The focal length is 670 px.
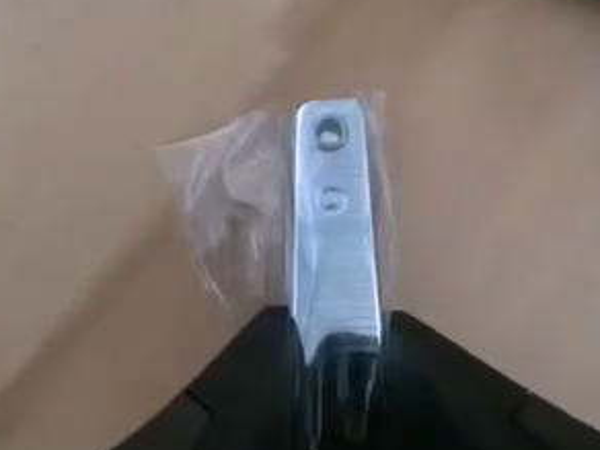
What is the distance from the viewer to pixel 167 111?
0.108 metres

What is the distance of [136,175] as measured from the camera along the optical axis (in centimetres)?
10.7

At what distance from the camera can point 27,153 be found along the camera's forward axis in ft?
0.344

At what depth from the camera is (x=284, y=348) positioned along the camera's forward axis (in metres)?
0.090

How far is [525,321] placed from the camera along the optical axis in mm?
111

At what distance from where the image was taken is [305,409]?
0.090m

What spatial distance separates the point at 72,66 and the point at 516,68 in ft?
0.247

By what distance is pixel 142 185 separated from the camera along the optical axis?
106 millimetres

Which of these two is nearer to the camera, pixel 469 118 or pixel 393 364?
pixel 393 364

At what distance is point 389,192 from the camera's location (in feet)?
0.363

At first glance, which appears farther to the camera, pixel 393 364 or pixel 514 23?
pixel 514 23

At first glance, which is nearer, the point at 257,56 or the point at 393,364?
the point at 393,364

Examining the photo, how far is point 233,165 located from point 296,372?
3.6 cm

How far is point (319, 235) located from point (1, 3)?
6.5 cm

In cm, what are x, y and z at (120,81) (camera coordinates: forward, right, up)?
(10.8, -3.0, 2.4)

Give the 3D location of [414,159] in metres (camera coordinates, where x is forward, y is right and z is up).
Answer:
(0.112, 0.019, 0.011)

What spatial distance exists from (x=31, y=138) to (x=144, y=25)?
0.026 m

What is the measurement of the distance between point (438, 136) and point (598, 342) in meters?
0.043

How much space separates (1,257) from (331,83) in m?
0.060

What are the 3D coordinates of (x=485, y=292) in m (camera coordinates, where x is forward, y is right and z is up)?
(0.111, 0.031, -0.011)

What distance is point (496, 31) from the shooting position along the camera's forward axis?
117 mm
